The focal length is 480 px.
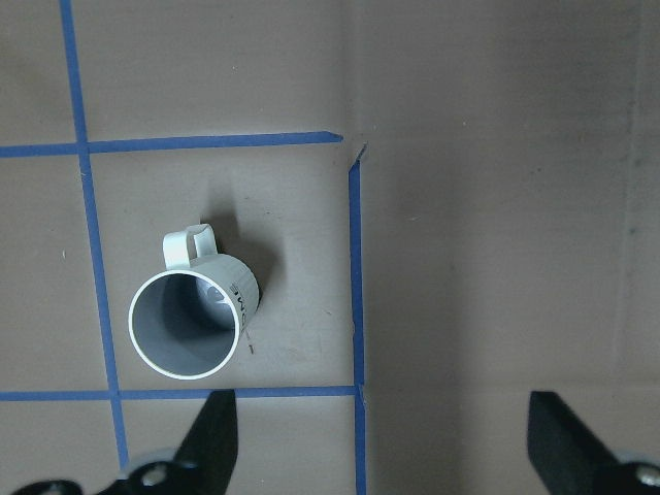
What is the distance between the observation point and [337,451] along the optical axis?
18.70 inches

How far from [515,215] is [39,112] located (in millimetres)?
433

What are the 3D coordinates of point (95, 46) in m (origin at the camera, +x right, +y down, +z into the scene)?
(-0.205, -0.175, 0.412)

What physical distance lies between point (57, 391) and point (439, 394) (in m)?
0.378

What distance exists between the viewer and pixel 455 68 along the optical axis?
1.326 ft

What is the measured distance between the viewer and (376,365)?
1.499 ft

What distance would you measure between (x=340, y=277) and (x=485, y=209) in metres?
0.143

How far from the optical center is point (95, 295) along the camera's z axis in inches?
17.93

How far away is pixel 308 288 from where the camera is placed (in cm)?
44.6

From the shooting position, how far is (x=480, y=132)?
1.356ft

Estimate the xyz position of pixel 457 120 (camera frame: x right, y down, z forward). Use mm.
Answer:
(107, -111, 412)

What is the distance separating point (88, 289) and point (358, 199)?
27.0 centimetres

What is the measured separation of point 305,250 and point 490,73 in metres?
0.220

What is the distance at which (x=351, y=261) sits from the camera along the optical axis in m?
0.440

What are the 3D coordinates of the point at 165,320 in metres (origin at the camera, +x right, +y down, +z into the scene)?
(-0.142, 0.060, 0.405)

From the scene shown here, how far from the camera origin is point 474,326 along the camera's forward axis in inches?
17.55

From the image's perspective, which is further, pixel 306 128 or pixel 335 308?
pixel 335 308

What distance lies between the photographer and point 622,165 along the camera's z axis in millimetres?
414

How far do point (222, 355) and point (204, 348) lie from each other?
3.7 cm

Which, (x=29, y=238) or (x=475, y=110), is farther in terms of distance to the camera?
(x=29, y=238)
